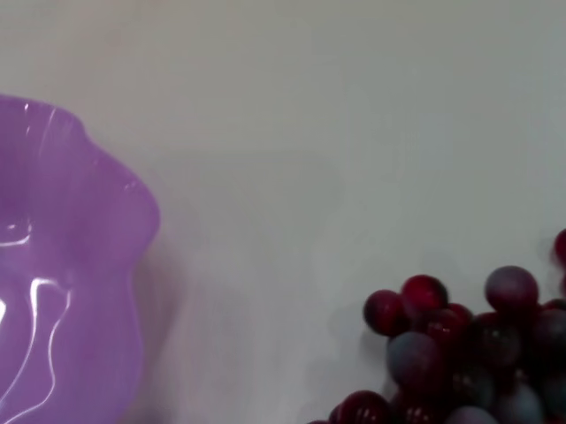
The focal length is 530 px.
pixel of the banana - Banana not found.
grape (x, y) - <460, 352>
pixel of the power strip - Not in the image.
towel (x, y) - Not found.
